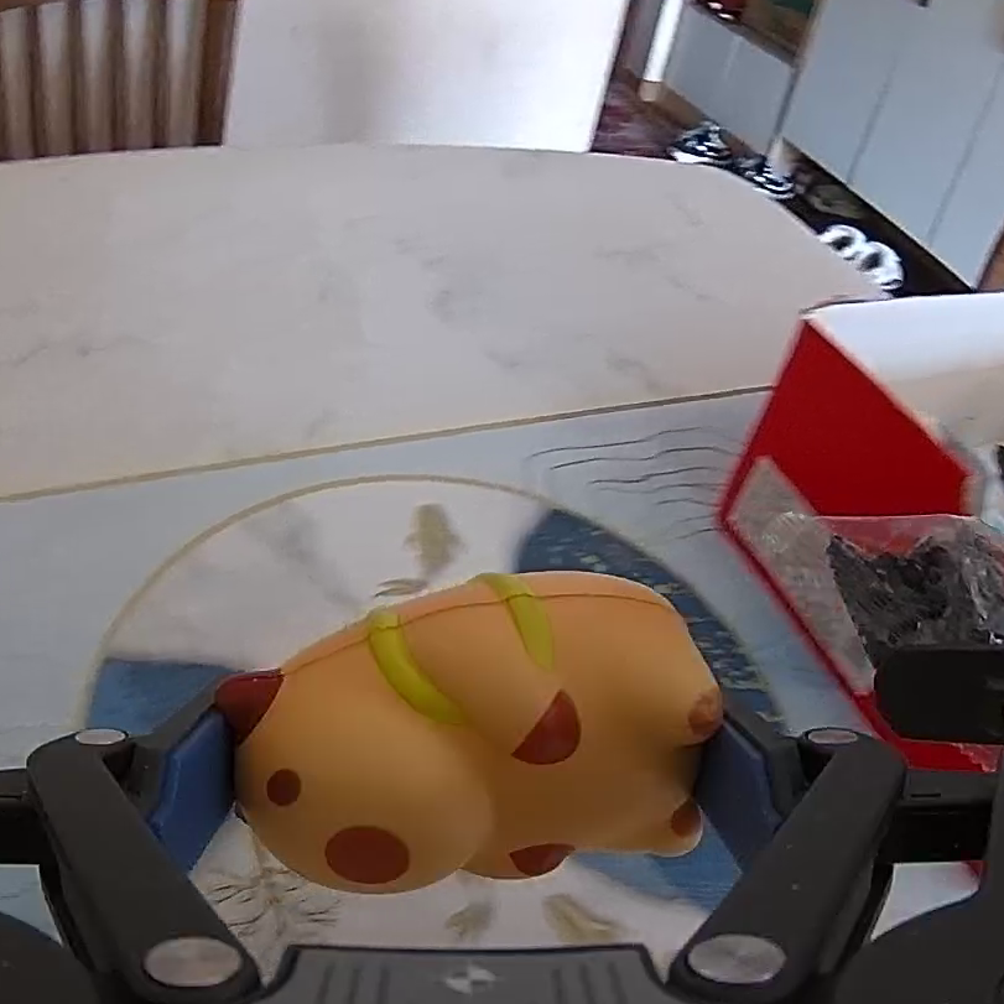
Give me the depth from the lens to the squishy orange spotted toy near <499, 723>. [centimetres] The depth is 12.2 centimetres.
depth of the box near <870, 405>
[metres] It's 0.312 metres away.
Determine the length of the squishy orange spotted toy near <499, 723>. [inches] I'd put the squishy orange spotted toy near <499, 723> at 2.7 inches.
